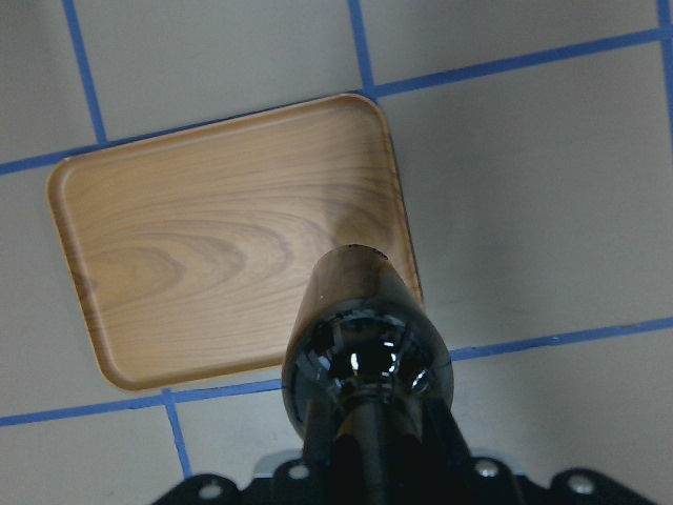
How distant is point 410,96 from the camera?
0.412 meters

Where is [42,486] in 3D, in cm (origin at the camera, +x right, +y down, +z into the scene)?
(-30.8, 24.2, 49.8)

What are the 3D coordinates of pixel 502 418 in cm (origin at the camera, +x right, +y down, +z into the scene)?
(15.0, 15.5, 45.3)

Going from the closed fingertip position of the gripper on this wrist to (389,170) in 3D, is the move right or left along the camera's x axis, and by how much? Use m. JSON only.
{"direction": "right", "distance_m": 0.030}

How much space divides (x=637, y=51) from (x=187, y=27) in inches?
14.75

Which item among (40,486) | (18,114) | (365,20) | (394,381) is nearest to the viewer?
(394,381)

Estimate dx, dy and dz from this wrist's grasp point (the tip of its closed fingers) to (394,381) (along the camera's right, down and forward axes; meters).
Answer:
(0.008, -0.011, 0.018)

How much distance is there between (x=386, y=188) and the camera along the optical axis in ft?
1.387

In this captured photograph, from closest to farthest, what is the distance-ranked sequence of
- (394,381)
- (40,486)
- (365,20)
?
(394,381)
(365,20)
(40,486)

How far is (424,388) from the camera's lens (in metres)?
0.188

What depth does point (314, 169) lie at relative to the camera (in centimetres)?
42.5

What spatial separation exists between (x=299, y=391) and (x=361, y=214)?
0.252 metres

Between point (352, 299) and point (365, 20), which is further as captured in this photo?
point (365, 20)

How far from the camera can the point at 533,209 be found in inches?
16.56

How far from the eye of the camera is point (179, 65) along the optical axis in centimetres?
42.1

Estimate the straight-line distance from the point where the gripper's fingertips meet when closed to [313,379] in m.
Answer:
0.039

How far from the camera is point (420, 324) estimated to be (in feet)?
0.652

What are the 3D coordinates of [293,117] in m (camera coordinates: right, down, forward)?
(-0.041, -0.115, 0.418)

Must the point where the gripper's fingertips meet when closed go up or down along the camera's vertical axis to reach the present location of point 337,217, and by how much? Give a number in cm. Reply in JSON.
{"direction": "up", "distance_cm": 8.9}

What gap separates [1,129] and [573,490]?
517 mm

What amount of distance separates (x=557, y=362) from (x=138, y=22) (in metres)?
0.476

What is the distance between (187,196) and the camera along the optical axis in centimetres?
43.6

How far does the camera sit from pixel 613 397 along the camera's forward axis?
44.3 cm

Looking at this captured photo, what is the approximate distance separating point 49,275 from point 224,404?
0.206 metres

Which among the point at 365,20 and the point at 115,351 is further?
the point at 115,351

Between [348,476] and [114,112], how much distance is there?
1.346 feet

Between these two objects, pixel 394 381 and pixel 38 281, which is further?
pixel 38 281
